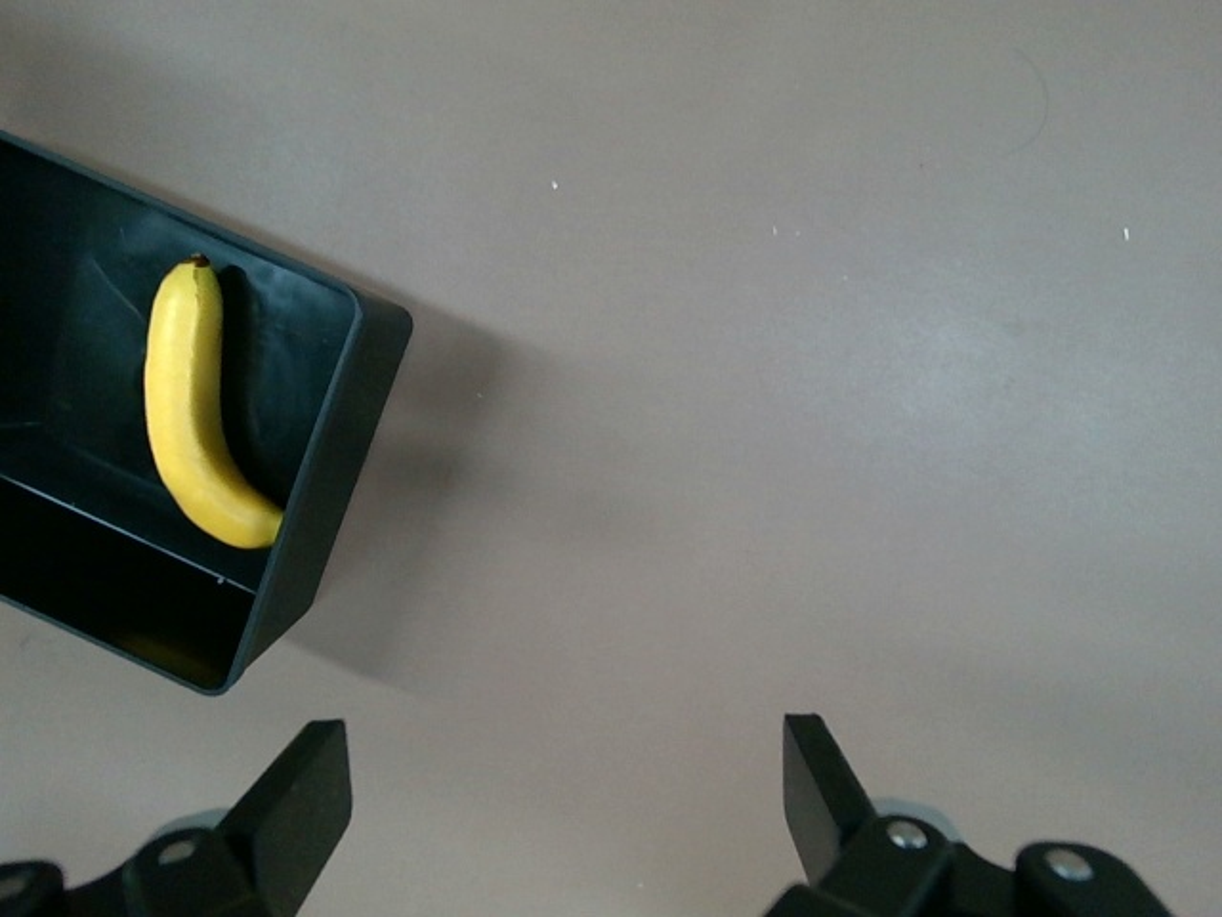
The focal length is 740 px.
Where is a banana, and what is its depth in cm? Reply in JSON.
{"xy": [197, 469], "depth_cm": 45.1}
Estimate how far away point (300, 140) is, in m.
0.454
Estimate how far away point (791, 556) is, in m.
0.460
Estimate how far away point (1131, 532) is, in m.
0.435
